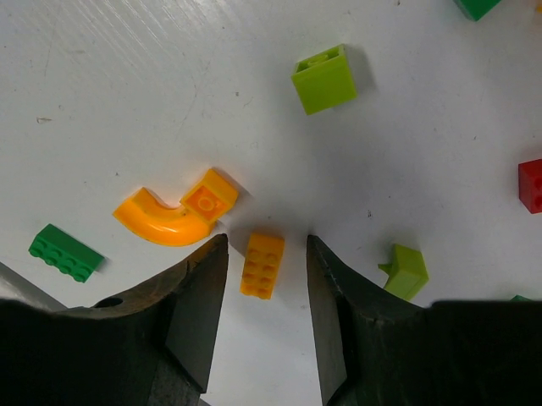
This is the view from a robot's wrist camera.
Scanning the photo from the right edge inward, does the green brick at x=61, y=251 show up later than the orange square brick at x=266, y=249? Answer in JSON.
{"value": "yes"}
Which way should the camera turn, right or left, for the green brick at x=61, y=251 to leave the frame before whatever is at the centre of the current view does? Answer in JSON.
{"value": "right"}
